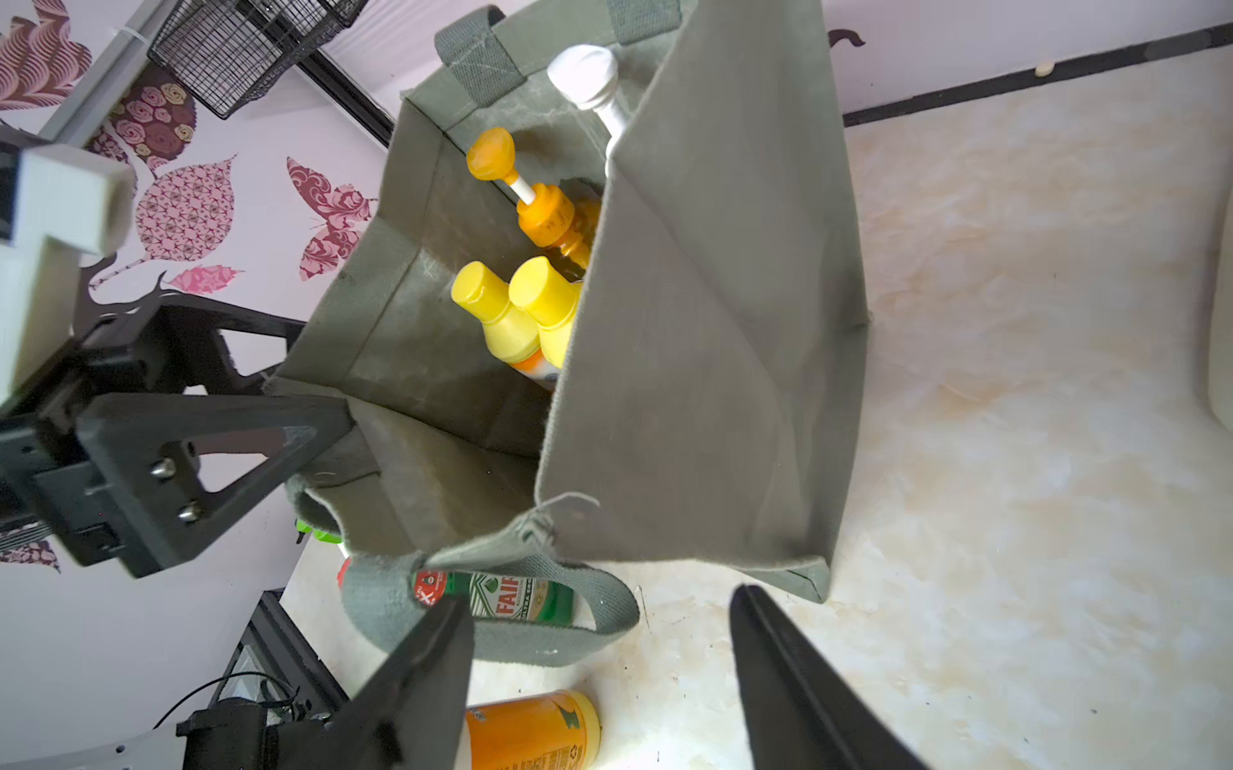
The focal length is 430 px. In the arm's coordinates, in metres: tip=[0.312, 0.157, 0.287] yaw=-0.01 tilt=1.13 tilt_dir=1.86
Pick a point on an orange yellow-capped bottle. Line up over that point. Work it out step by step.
Orange yellow-capped bottle: at (527, 731)
Spot straight below the gripper: (815, 659)
Error right in the image ≈ -0.174 m
Error up in the image ≈ -0.039 m
Image right, in the arm's axes = (cos(yaw), sin(yaw)) = (cos(-0.01), sin(-0.01)) = (1.000, -0.010)
Image up, in the arm's axes = (-sin(yaw), cos(yaw)) = (0.010, 1.000)
Move = error right * image right + error up * image up = -0.174 * (1.000, -0.010) + (-0.039) * (0.010, 1.000) = (-0.174, -0.037) m
Target = tip + move = (0.312, 0.157) + (-0.174, -0.037) = (0.138, 0.120) m
Distance to move = sqrt((-0.174)^2 + (-0.037)^2) = 0.178 m
Lined up before the move (within 0.02 m)? 0.178 >= 0.02, so no
